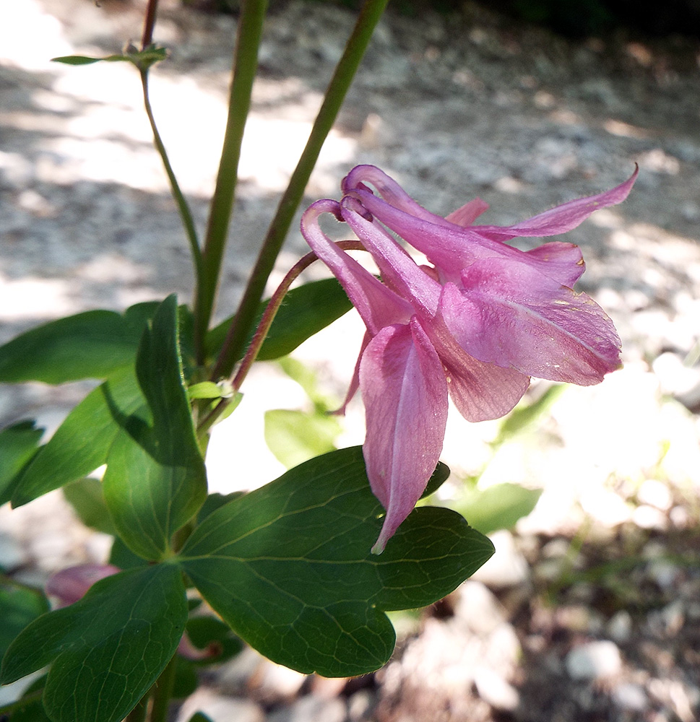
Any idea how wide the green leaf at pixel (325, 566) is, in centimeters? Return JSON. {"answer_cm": 2.6}
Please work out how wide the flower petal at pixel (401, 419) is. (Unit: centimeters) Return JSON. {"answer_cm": 0.8}
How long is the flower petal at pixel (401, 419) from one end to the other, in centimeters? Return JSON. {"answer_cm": 2.4}
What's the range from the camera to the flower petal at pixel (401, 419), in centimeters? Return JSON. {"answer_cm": 10.8}
